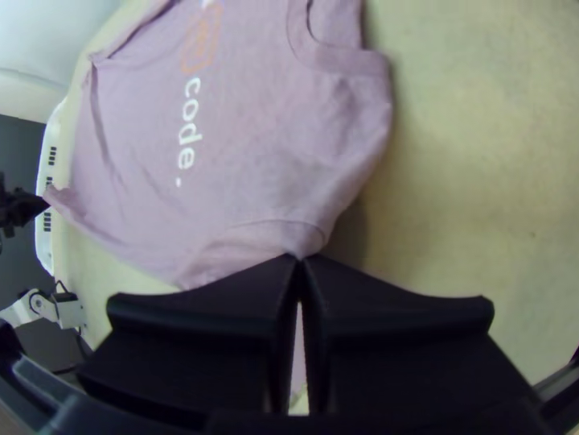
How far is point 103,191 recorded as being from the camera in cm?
32.5

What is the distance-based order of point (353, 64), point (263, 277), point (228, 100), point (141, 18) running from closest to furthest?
point (263, 277) → point (353, 64) → point (228, 100) → point (141, 18)

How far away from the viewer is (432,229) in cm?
13.4

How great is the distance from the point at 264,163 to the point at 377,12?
13.2cm

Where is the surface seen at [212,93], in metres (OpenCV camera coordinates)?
(-0.067, -0.105, 0.213)

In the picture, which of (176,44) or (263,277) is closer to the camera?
(263,277)

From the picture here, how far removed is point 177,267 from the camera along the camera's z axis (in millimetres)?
229

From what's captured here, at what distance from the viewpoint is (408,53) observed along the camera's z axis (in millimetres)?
134

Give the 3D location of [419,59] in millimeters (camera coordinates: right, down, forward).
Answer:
(77, -92, 131)

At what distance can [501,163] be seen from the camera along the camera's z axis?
112 mm

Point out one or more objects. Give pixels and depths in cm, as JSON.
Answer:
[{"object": "shirt", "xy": [261, 177], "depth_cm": 17.9}]

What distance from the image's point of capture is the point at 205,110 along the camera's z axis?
21.7 centimetres

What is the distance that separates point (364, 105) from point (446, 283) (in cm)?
11.0

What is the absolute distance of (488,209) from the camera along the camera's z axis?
118 millimetres

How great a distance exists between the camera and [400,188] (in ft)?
0.468

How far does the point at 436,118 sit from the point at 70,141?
0.687 metres

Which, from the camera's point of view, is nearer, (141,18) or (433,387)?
(433,387)

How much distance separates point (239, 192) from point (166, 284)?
127 millimetres
